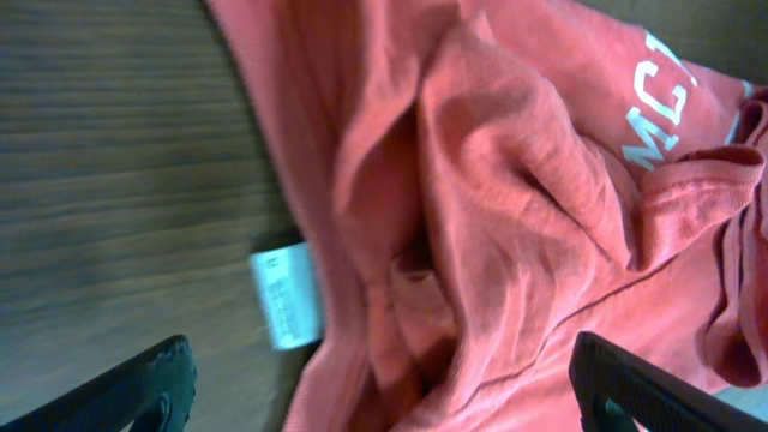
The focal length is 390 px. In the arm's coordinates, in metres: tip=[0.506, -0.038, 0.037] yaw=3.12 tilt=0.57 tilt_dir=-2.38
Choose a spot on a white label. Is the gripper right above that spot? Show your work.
White label: at (286, 294)
Spot straight below the gripper: (331, 306)
Error right in the image ≈ -0.015 m
Error up in the image ≈ 0.006 m
Image right, in the arm's axes = (cos(yaw), sin(yaw)) = (cos(3.12), sin(3.12)) = (-1.000, 0.022)
Image up, in the arm's axes = (-sin(yaw), cos(yaw)) = (-0.022, -1.000)
Move = error right × image right + error up × image up = -0.015 × (-1.000, 0.022) + 0.006 × (-0.022, -1.000) = (0.015, -0.006) m
New position = tip + move = (0.506, -0.038) + (0.015, -0.006) = (0.521, -0.044) m
Distance to move = √(0.015² + (-0.006)²) = 0.016 m
Lined up (within 0.02 m)? 0.016 < 0.02, so yes
